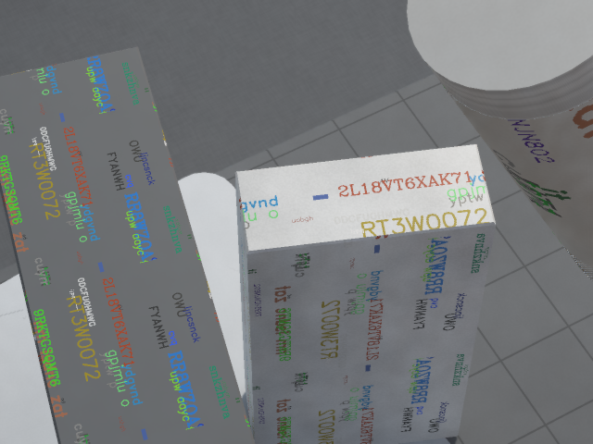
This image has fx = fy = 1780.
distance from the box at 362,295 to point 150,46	1.27 m
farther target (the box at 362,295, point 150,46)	point 150,46
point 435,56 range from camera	0.46 m
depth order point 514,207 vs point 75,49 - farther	point 75,49
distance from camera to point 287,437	0.80 m
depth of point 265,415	0.78 m
